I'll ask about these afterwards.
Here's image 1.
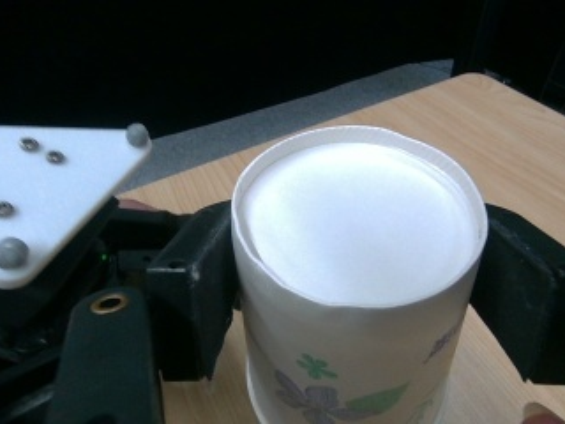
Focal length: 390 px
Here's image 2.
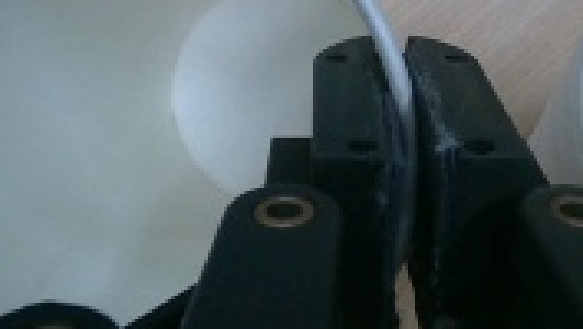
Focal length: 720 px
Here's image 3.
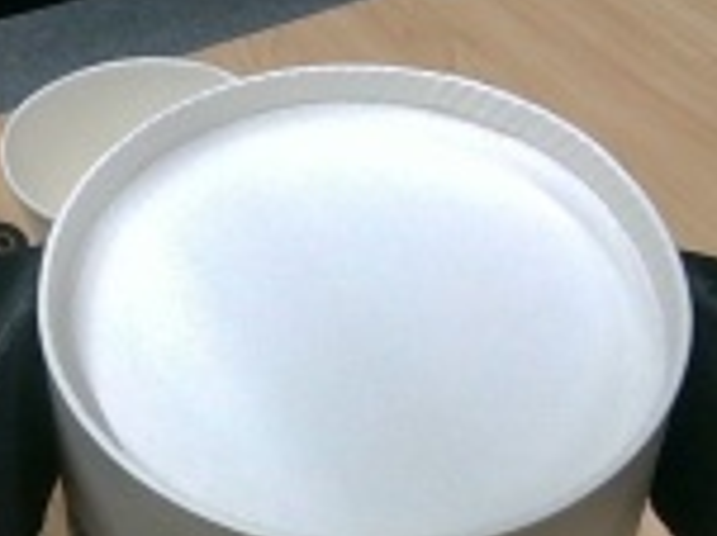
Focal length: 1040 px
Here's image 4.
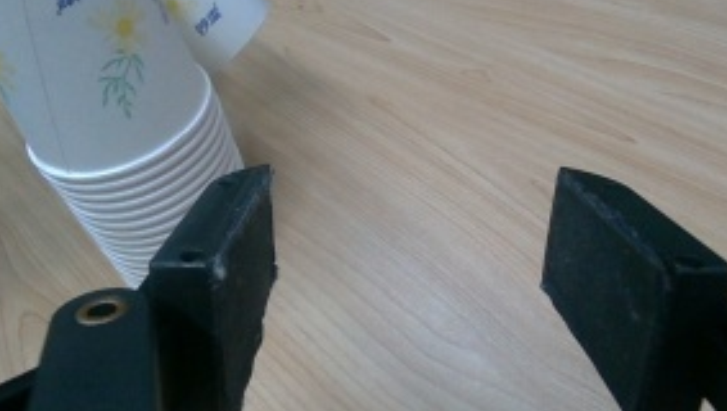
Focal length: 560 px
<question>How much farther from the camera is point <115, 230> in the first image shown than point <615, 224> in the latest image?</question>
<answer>0.084 metres</answer>
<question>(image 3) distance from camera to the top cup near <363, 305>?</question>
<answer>about 0.087 metres</answer>
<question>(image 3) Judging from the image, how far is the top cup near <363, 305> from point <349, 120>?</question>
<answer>about 0.024 metres</answer>
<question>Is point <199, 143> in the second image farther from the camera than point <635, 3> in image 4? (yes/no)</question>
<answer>no</answer>
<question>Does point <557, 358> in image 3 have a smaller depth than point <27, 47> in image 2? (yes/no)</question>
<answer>yes</answer>
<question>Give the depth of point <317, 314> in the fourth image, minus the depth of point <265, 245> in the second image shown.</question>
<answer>0.182 metres</answer>
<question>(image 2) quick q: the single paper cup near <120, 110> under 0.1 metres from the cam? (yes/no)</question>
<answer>no</answer>
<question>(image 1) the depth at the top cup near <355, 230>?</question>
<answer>about 0.080 metres</answer>
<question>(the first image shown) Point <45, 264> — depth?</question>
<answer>about 0.095 metres</answer>
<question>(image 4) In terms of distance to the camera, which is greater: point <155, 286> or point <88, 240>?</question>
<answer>point <88, 240></answer>
